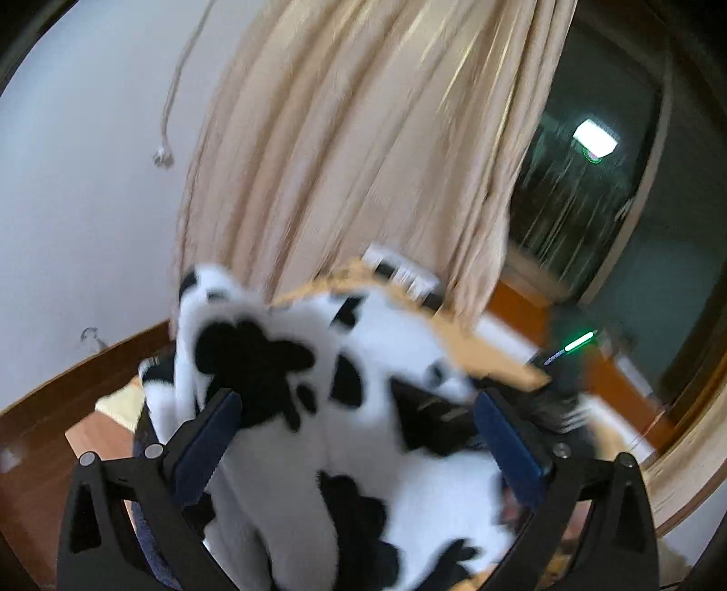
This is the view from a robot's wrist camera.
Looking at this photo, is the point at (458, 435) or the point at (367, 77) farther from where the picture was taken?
The farther one is the point at (367, 77).
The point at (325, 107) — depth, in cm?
About 55.3 centimetres.
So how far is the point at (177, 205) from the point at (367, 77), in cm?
Approximately 68.9 centimetres.
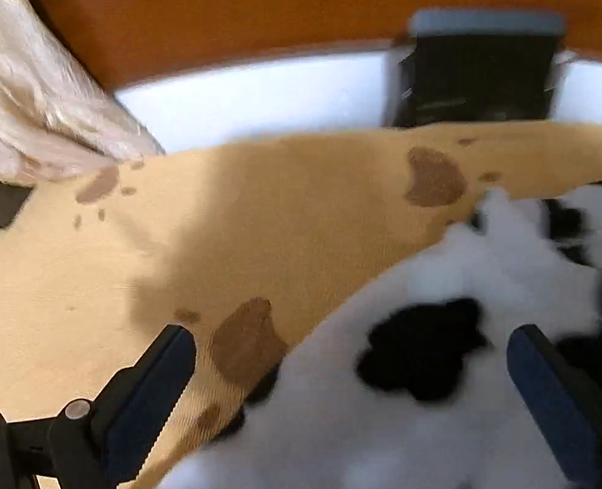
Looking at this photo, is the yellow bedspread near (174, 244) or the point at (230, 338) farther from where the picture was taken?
The farther one is the yellow bedspread near (174, 244).
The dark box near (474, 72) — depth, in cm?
About 19.2 centimetres.
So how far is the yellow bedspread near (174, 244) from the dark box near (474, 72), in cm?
Approximately 20.3 centimetres.
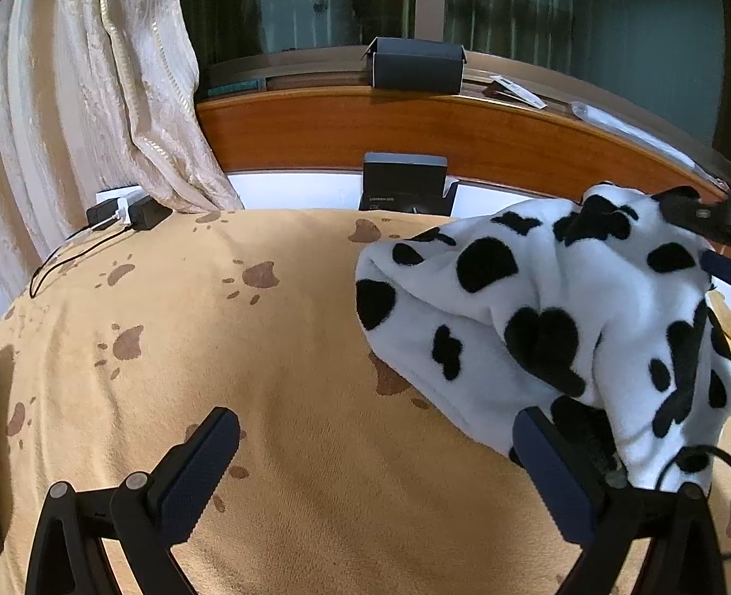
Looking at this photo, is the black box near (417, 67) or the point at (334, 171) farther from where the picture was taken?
The farther one is the point at (334, 171).
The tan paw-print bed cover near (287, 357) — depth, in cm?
About 23.9 centimetres.
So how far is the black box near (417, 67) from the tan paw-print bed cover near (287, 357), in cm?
Approximately 31.3 centimetres.
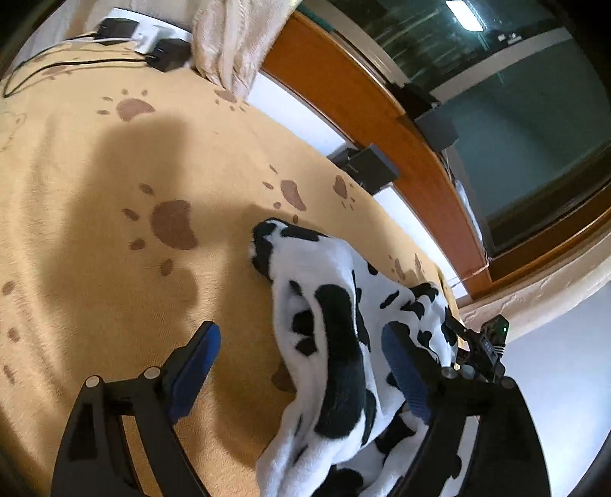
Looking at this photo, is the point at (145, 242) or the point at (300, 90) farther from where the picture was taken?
The farther one is the point at (300, 90).
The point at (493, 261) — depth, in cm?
About 72.2 centimetres.
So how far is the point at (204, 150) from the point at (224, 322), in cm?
Approximately 17.1 centimetres.
